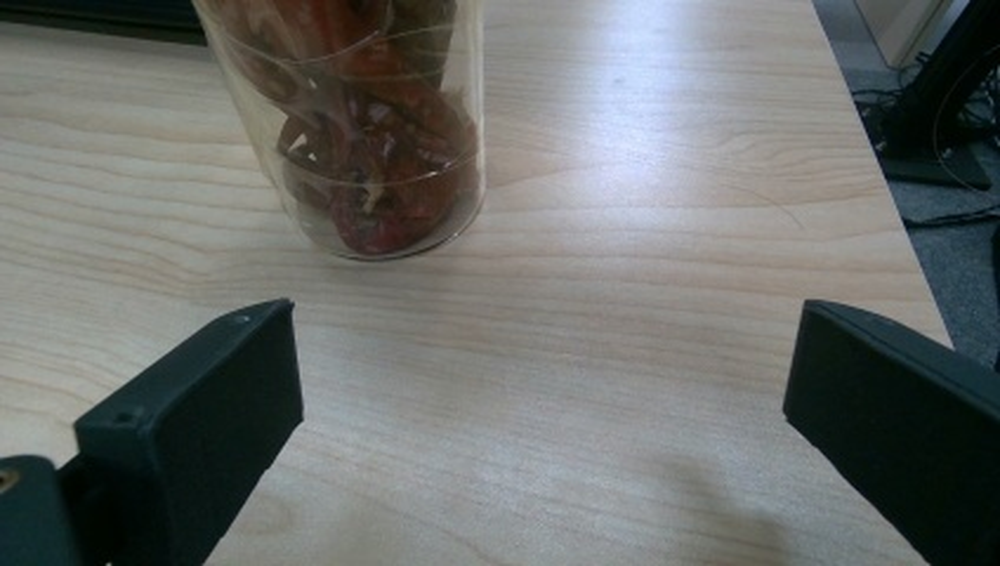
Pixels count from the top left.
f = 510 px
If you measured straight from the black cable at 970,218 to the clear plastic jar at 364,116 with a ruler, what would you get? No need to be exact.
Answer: 1393 mm
